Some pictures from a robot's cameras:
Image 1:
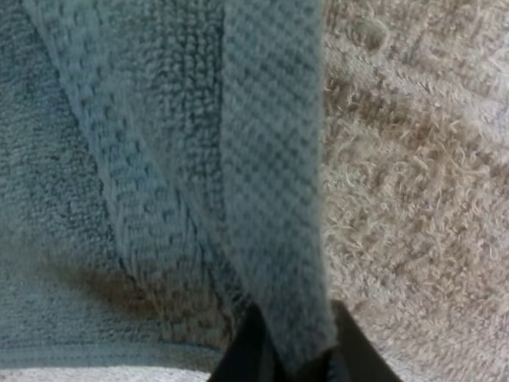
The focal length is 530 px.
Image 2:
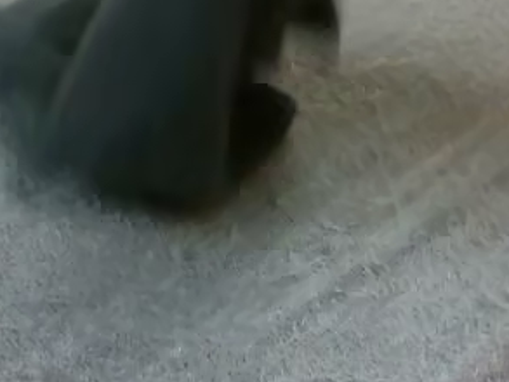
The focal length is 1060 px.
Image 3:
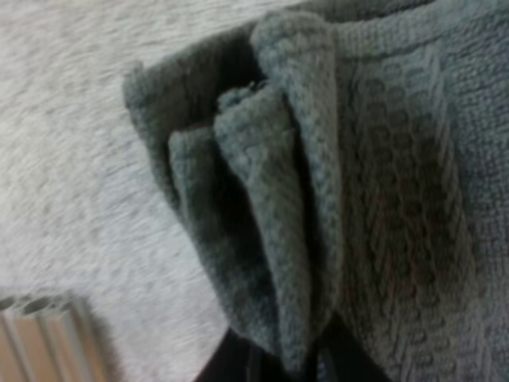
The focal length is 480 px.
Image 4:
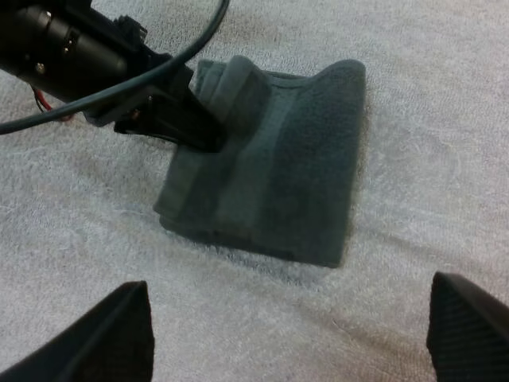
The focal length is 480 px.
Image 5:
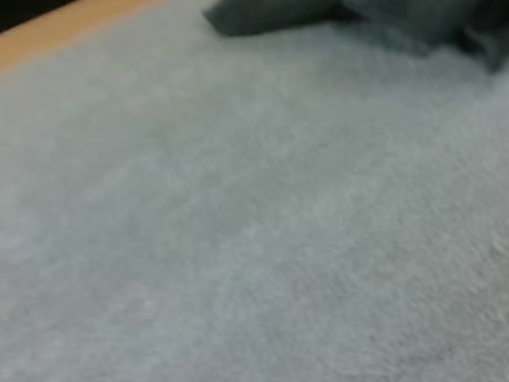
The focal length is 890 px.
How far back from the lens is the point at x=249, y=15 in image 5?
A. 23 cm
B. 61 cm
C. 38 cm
B. 61 cm
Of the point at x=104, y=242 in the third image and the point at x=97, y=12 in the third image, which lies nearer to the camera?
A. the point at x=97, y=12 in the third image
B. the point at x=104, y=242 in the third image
A. the point at x=97, y=12 in the third image
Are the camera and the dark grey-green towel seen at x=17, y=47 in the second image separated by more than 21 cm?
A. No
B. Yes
B. Yes
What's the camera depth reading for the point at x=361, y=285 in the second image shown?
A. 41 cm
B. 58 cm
A. 41 cm
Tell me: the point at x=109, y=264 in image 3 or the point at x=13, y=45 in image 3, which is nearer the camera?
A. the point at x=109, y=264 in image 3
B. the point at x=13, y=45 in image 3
B. the point at x=13, y=45 in image 3
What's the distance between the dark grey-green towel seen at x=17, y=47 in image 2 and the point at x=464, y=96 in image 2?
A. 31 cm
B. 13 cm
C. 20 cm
C. 20 cm
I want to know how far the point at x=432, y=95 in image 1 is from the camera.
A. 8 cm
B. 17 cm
B. 17 cm
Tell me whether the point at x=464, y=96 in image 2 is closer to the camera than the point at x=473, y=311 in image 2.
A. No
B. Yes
A. No
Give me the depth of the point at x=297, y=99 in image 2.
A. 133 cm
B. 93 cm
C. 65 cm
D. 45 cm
D. 45 cm
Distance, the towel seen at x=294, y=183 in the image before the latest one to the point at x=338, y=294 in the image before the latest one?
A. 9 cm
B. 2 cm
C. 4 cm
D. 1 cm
A. 9 cm
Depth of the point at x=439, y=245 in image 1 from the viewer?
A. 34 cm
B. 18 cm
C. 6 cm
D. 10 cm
B. 18 cm
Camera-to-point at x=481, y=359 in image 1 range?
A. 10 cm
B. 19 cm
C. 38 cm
B. 19 cm
